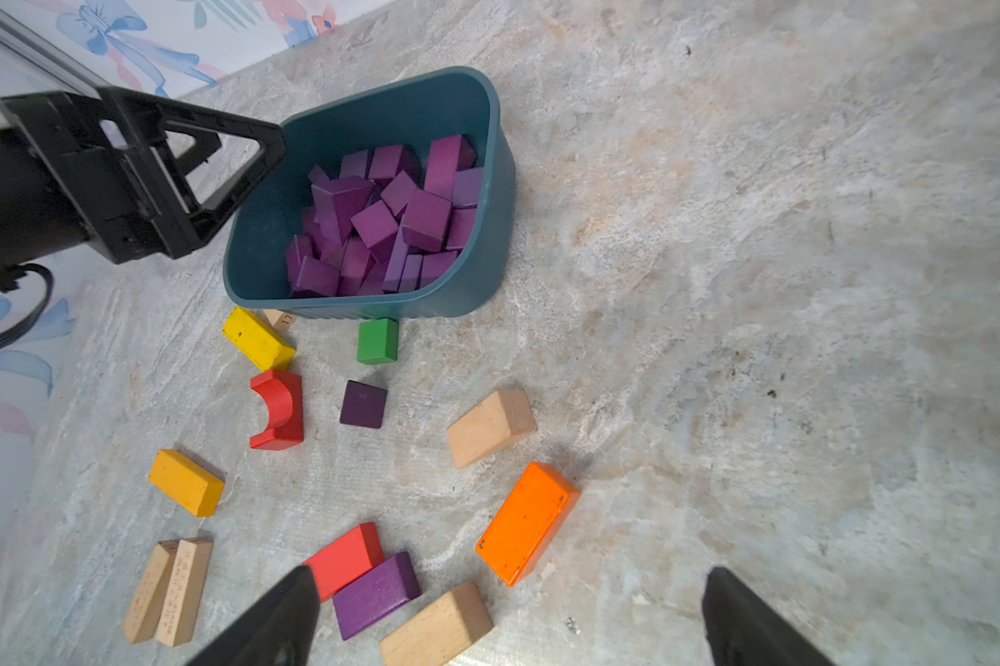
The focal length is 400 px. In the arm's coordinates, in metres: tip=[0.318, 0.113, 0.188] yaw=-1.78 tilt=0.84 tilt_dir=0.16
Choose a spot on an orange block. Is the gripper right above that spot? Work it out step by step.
Orange block: pixel (539, 504)
Going straight down, the gripper lands at: (627, 531)
Gap right in the image ~ -0.047 m
Gap up in the image ~ 0.015 m
Image right, in the arm's axes = (cos(yaw), sin(yaw)) = (cos(-1.78), sin(-1.78)) = (-0.208, -0.978)
Image up, in the arm's axes = (-sin(yaw), cos(yaw)) = (0.978, -0.208)
Move = gap right * image right + gap up * image up = -0.047 * (-0.208, -0.978) + 0.015 * (0.978, -0.208) = (0.024, 0.043) m
Target = tip + move = (0.318, 0.113) + (0.024, 0.043) = (0.342, 0.156) m
Distance to move = sqrt(0.024**2 + 0.043**2) = 0.049 m
Lined up (within 0.02 m)? 0.049 >= 0.02, so no
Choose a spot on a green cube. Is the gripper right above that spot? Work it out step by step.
Green cube: pixel (375, 333)
Going straight down, the gripper lands at: (627, 531)
Gap right in the image ~ -0.192 m
Gap up in the image ~ 0.139 m
Image right, in the arm's axes = (cos(yaw), sin(yaw)) = (cos(-1.78), sin(-1.78)) = (-0.208, -0.978)
Image up, in the arm's axes = (-sin(yaw), cos(yaw)) = (0.978, -0.208)
Move = gap right * image right + gap up * image up = -0.192 * (-0.208, -0.978) + 0.139 * (0.978, -0.208) = (0.176, 0.159) m
Target = tip + move = (0.318, 0.113) + (0.176, 0.159) = (0.494, 0.272) m
Distance to move = sqrt(0.176**2 + 0.159**2) = 0.237 m
Lined up (within 0.02 m)? 0.237 >= 0.02, so no
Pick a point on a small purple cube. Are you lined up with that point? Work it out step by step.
Small purple cube: pixel (427, 213)
Going straight down, the gripper lands at: (627, 531)
Gap right in the image ~ -0.121 m
Gap up in the image ~ 0.203 m
Image right, in the arm's axes = (cos(yaw), sin(yaw)) = (cos(-1.78), sin(-1.78)) = (-0.208, -0.978)
Image up, in the arm's axes = (-sin(yaw), cos(yaw)) = (0.978, -0.208)
Move = gap right * image right + gap up * image up = -0.121 * (-0.208, -0.978) + 0.203 * (0.978, -0.208) = (0.224, 0.076) m
Target = tip + move = (0.318, 0.113) + (0.224, 0.076) = (0.542, 0.189) m
Distance to move = sqrt(0.224**2 + 0.076**2) = 0.237 m
Lined up (within 0.02 m)? 0.237 >= 0.02, so no
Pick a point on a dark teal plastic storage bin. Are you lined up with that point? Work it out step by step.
Dark teal plastic storage bin: pixel (443, 103)
Going straight down, the gripper lands at: (627, 531)
Gap right in the image ~ -0.103 m
Gap up in the image ~ 0.279 m
Image right, in the arm's axes = (cos(yaw), sin(yaw)) = (cos(-1.78), sin(-1.78)) = (-0.208, -0.978)
Image up, in the arm's axes = (-sin(yaw), cos(yaw)) = (0.978, -0.208)
Move = gap right * image right + gap up * image up = -0.103 * (-0.208, -0.978) + 0.279 * (0.978, -0.208) = (0.294, 0.043) m
Target = tip + move = (0.318, 0.113) + (0.294, 0.043) = (0.612, 0.156) m
Distance to move = sqrt(0.294**2 + 0.043**2) = 0.297 m
Lined up (within 0.02 m)? 0.297 >= 0.02, so no
